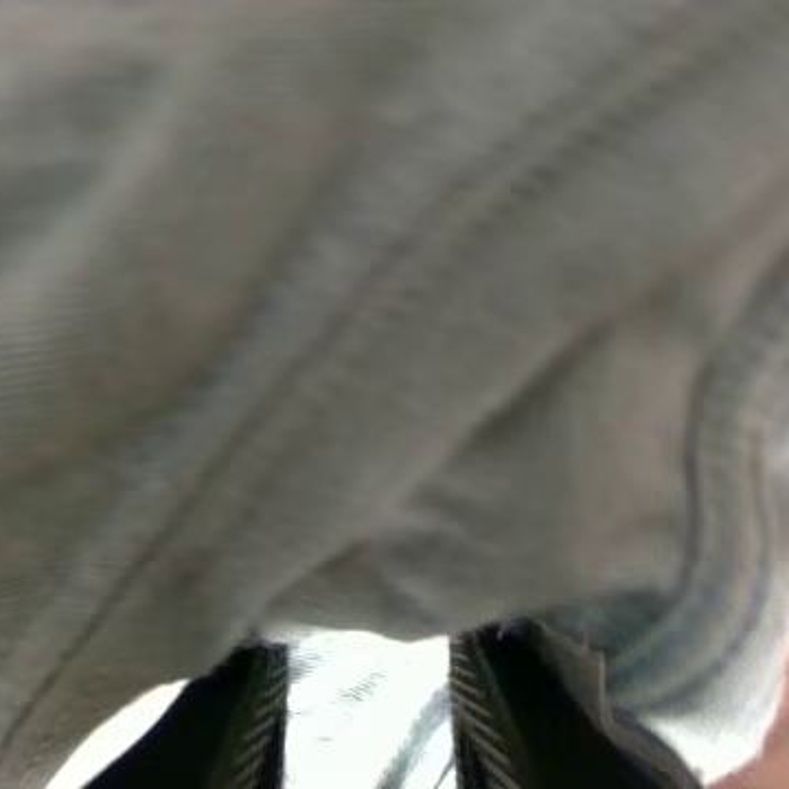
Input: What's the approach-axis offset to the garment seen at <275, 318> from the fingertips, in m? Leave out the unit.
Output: 0.024
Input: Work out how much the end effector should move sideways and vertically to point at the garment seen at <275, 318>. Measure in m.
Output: left 0.013, up 0.039
